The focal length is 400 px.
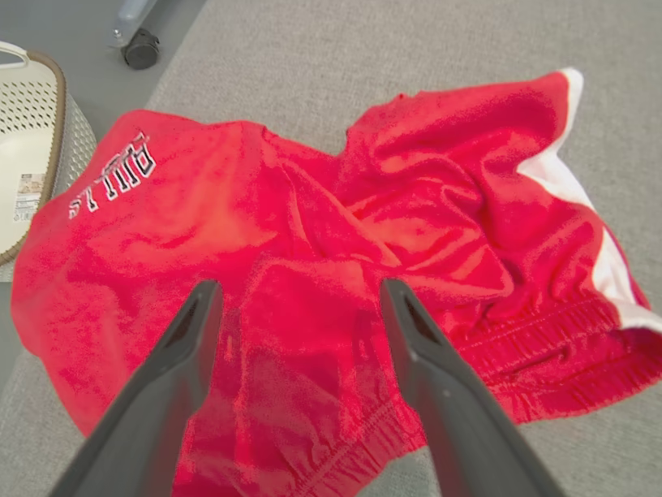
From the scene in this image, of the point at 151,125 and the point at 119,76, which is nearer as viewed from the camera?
the point at 151,125

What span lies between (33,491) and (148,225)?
0.14 meters

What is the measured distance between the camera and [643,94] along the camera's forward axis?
23.6 cm

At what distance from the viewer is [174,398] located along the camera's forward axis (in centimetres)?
6.9

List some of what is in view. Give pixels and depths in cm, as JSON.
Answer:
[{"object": "caster", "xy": [140, 48], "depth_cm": 65.9}]

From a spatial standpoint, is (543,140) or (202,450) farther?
(543,140)

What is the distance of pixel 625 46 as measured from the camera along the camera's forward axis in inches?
9.90

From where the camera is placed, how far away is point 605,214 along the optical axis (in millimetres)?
205

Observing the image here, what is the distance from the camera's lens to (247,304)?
14.2cm

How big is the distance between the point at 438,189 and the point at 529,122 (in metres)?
0.04

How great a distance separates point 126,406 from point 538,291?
0.531ft

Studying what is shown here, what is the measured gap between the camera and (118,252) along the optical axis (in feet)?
0.58

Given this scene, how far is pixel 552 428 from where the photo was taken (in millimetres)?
172

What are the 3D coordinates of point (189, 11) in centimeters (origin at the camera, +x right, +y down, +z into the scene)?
(-25.1, -41.9, 69.8)

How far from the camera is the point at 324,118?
0.742 feet

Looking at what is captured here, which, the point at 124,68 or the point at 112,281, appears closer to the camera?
the point at 112,281

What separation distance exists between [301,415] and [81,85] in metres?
0.77

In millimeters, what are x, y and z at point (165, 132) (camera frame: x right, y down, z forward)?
(-89, -62, 211)
